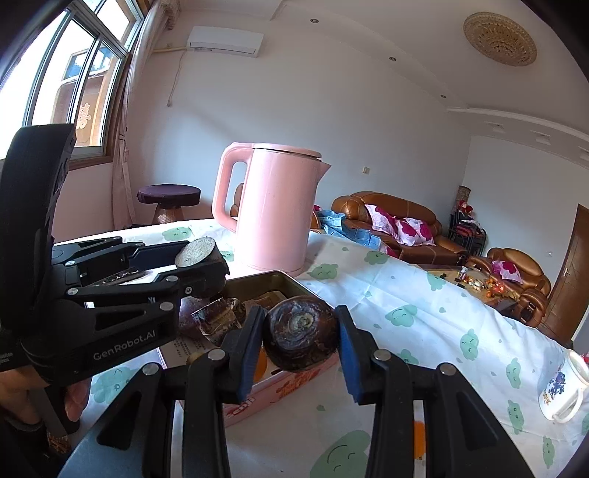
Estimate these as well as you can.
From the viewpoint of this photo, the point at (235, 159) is 1.2 feet away.
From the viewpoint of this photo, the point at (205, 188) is 7.3 feet away.
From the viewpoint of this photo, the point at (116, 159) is 4.9 feet away.
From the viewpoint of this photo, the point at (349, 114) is 7.9 feet away.
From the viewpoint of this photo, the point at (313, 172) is 1.2 feet away.
